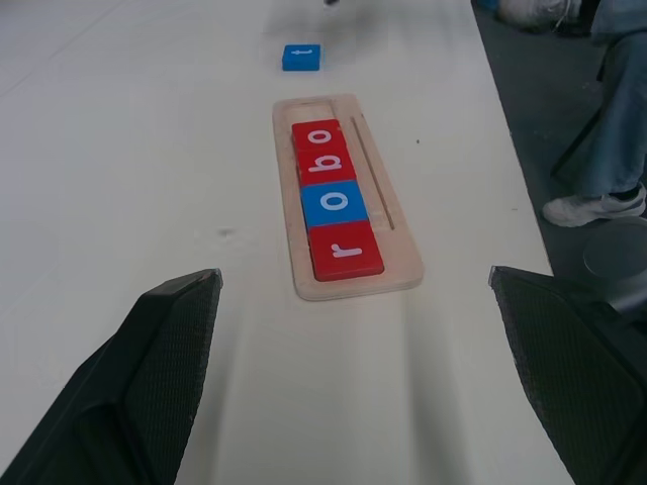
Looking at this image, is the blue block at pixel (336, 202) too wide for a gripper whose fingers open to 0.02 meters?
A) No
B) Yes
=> B) Yes
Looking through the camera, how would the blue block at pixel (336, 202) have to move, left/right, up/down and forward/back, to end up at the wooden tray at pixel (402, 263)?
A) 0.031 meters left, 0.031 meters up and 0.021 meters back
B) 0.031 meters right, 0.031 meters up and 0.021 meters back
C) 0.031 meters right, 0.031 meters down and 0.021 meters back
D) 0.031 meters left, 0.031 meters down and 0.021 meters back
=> C) 0.031 meters right, 0.031 meters down and 0.021 meters back
